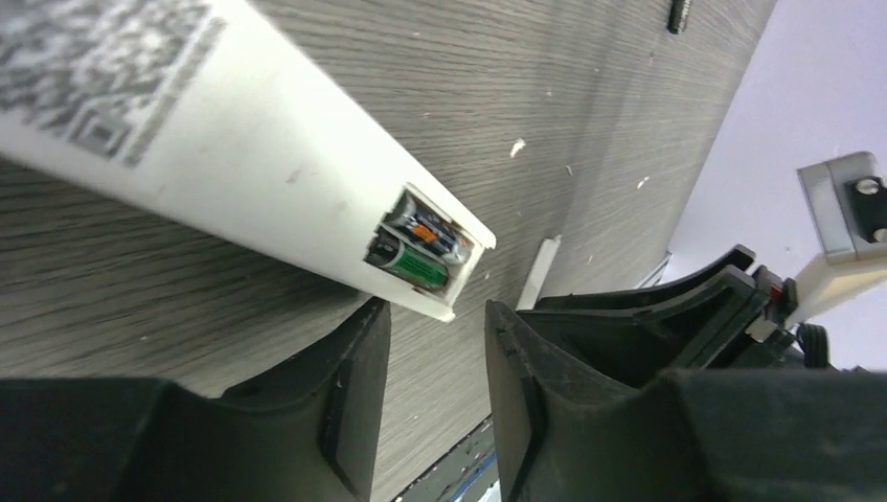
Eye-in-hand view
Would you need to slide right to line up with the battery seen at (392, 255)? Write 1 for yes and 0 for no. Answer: 0
